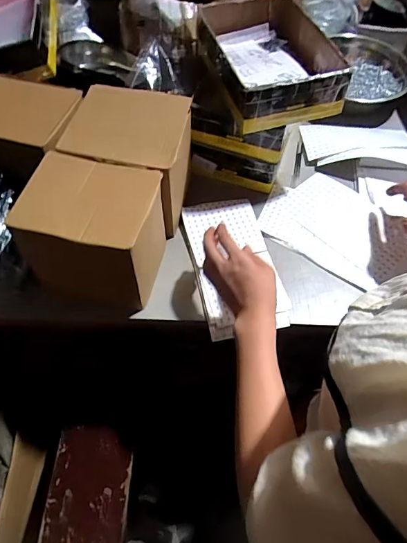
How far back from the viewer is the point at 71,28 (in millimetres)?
846

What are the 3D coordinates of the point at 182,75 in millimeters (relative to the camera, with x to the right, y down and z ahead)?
(-43, -406, 807)

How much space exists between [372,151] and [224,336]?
0.473 m

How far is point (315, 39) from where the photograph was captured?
688mm

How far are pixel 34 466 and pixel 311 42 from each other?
0.948m

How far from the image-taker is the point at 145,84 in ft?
2.585

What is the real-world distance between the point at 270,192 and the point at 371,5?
0.670 metres

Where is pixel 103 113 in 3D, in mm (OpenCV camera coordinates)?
(-155, -245, 604)

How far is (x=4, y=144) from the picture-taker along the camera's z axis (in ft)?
1.862

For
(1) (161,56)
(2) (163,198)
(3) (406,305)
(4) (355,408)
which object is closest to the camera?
(4) (355,408)

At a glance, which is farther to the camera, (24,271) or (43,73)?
(43,73)

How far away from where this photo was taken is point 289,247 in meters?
0.678

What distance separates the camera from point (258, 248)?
0.668m

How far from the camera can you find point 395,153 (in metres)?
0.742

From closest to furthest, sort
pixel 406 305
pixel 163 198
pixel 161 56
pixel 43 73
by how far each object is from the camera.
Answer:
pixel 406 305
pixel 163 198
pixel 43 73
pixel 161 56

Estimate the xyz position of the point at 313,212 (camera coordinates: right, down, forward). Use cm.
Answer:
(20.5, -10.9, 71.8)

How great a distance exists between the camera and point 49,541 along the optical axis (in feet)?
2.227

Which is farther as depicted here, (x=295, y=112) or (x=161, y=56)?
(x=161, y=56)

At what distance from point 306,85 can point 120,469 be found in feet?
2.471

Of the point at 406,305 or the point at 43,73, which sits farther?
the point at 43,73

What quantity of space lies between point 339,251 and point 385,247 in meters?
0.075

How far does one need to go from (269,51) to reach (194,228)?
13.54 inches

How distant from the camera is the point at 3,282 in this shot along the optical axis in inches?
24.39
